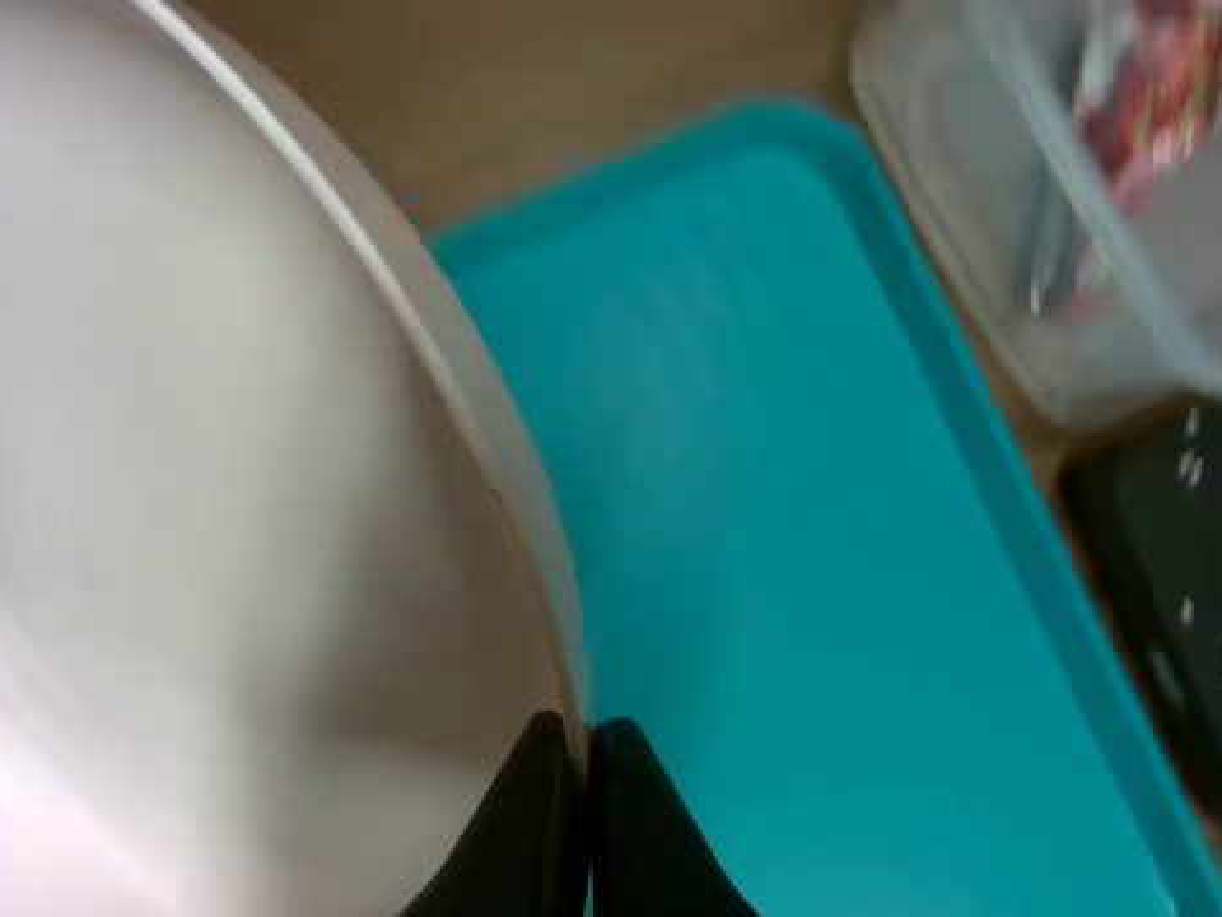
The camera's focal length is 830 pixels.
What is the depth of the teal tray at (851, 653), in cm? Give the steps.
Actual size ~ 19.0 cm
Edges: (596, 689), (1030, 482)
Size in pixels = sqrt((1030 - 596)**2 + (689 - 482)**2) = 481 px
Distance = focal length * actual size / size in pixels = 830 * 19.0 / 481 = 32.8 cm
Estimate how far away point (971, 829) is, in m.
0.330
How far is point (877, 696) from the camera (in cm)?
33.2
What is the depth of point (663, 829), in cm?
6.6
